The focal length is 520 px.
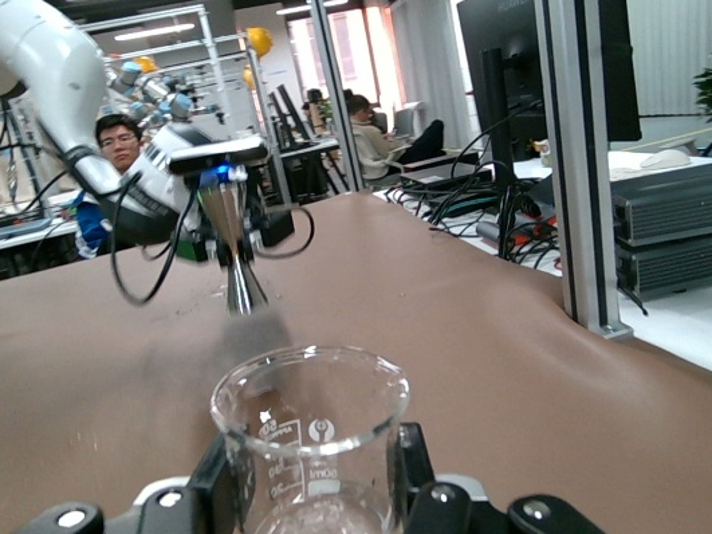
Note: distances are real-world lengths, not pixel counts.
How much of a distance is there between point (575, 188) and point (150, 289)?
2.793ft

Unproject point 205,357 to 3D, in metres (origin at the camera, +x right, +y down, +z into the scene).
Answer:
(-0.199, 0.120, 0.689)

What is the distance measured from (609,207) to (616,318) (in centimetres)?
12.0

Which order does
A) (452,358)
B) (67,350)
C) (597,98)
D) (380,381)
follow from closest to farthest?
1. (380,381)
2. (597,98)
3. (452,358)
4. (67,350)

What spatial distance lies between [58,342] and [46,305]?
0.307 meters

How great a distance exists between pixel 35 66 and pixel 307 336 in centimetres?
48.1

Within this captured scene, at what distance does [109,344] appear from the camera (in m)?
0.810

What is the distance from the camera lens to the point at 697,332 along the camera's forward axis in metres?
0.526

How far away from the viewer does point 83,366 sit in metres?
0.741

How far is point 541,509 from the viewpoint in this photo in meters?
0.107

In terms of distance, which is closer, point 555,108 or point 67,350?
point 555,108

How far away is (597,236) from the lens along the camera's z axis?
505mm

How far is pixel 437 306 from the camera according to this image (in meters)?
0.689

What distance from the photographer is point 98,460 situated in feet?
1.672

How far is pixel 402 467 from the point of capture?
0.132 meters

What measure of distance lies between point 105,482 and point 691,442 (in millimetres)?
486

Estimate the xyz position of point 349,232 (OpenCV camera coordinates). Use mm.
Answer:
(-15, -77, 1167)

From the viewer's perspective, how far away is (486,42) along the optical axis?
110.2cm

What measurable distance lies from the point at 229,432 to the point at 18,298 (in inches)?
53.61

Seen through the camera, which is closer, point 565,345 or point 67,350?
point 565,345

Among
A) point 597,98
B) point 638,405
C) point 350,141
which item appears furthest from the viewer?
point 350,141

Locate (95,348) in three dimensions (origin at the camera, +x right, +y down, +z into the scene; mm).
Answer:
(-406, 127, 808)

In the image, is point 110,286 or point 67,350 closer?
point 67,350
